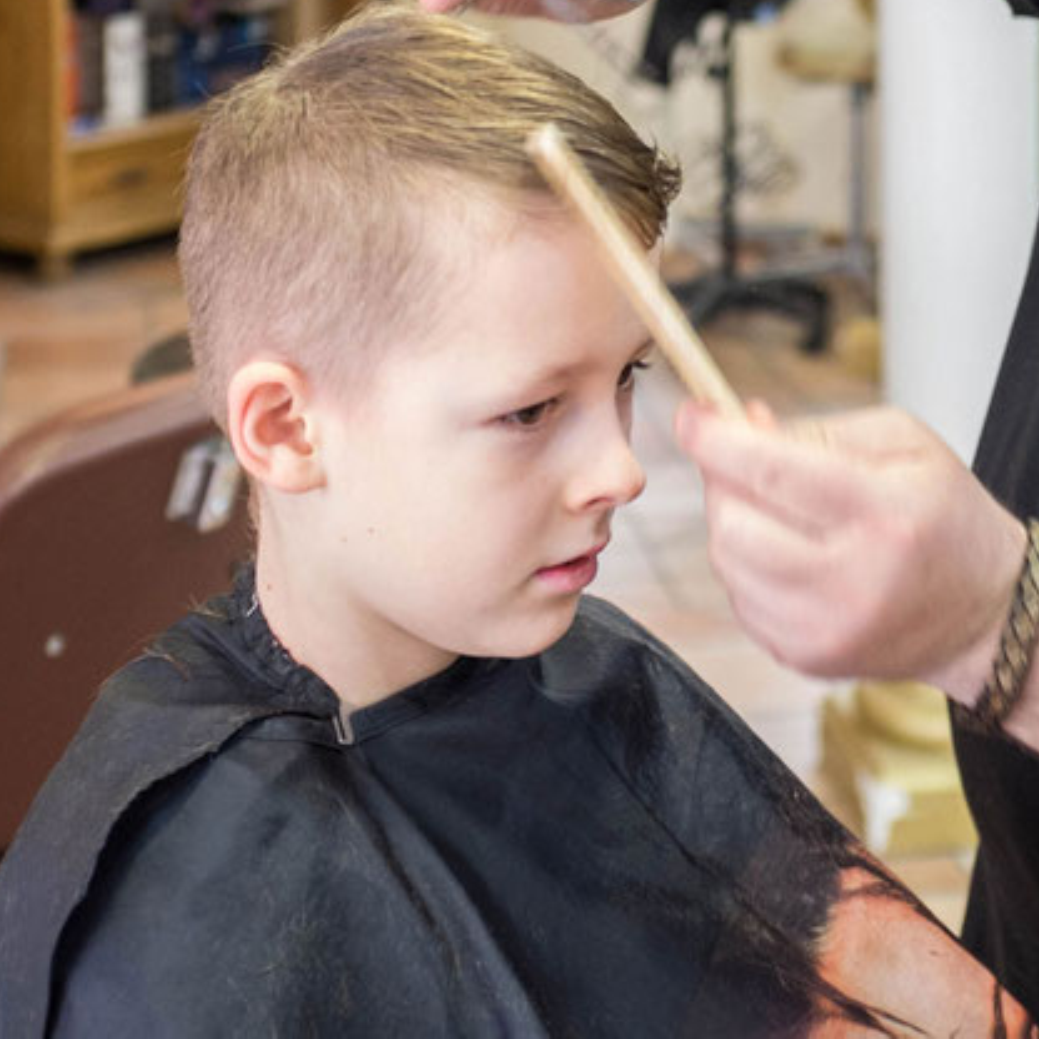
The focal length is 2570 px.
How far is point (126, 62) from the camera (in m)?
6.125
